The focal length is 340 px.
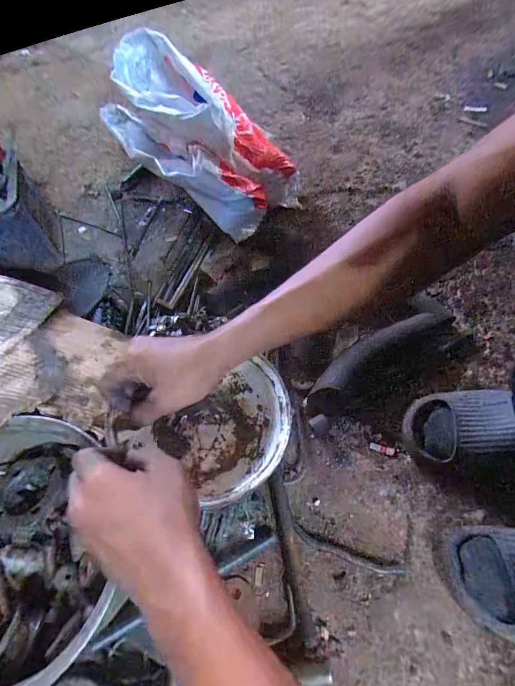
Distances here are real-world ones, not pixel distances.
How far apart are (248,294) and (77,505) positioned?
437 mm

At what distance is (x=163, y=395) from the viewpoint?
1.077 feet

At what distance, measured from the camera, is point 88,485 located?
25.0 centimetres

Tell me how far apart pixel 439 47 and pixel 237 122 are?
2.333 ft

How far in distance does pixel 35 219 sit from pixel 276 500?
0.703 m

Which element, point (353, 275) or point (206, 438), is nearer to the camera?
point (353, 275)

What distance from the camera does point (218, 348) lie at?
0.329 metres

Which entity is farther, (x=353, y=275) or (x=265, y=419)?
(x=265, y=419)

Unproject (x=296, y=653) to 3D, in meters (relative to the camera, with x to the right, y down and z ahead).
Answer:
(0.044, 0.349, 0.384)

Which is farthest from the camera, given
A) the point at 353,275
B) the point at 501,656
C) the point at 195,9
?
the point at 195,9

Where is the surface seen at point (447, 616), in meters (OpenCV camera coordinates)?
(0.220, 0.318, 0.397)

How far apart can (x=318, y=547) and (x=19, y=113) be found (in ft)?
4.697

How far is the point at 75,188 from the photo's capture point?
919 millimetres

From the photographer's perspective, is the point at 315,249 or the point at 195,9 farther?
the point at 195,9

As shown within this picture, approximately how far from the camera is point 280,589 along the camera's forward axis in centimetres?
41.9

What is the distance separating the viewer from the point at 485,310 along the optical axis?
1.901 ft

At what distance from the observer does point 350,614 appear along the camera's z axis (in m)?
0.405

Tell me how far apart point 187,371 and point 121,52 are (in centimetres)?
86.8

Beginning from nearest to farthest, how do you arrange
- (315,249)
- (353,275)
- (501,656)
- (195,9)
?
(353,275) < (501,656) < (315,249) < (195,9)

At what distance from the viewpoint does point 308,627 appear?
0.399m

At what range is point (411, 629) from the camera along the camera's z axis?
0.395 m

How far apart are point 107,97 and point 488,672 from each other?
176.5 centimetres

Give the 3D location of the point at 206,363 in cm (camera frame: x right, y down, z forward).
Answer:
(-5.0, 2.0, 33.2)
